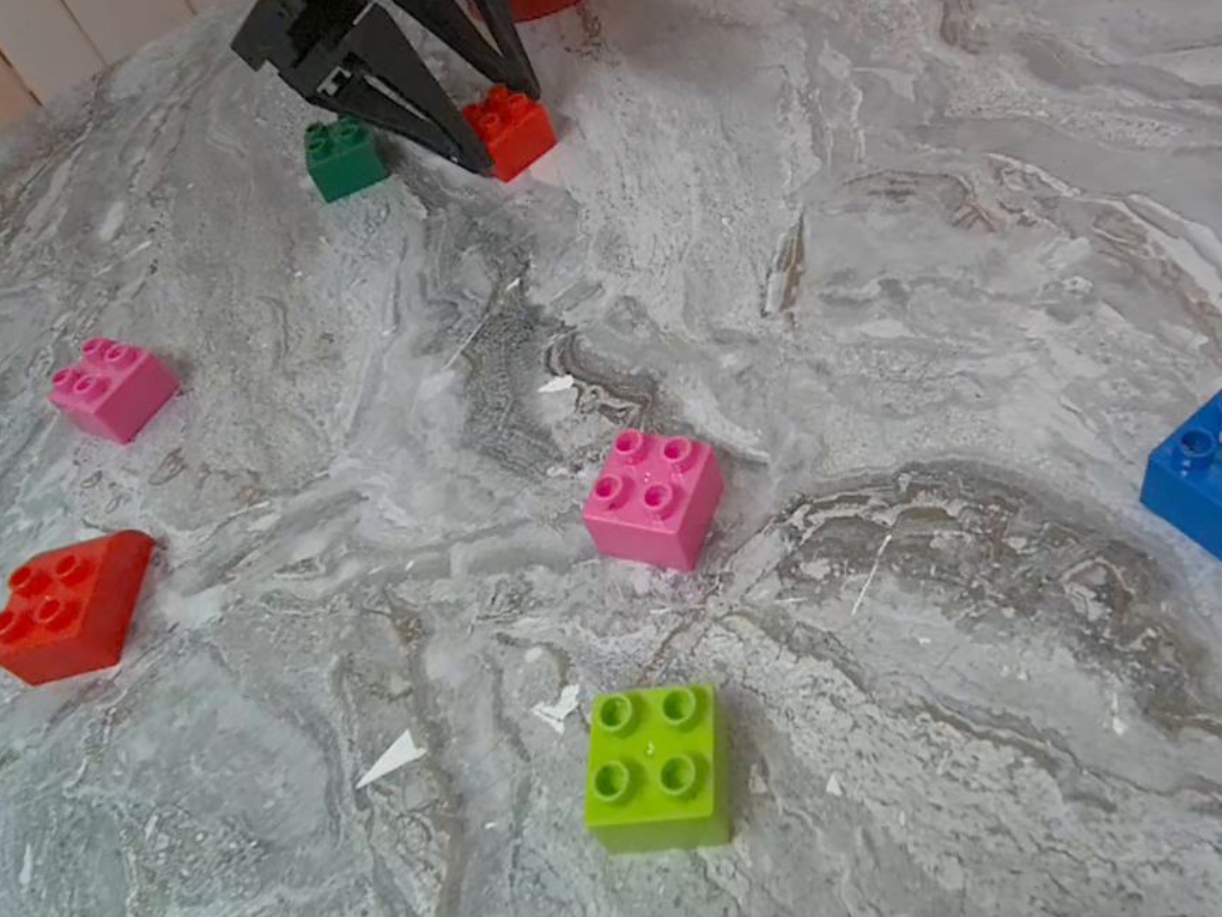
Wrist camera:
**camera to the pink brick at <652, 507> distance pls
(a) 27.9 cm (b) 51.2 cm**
a

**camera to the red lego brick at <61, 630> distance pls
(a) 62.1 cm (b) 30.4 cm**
b

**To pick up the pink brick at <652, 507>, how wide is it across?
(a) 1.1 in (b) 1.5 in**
b

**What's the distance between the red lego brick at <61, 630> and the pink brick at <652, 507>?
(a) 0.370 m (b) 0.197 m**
b

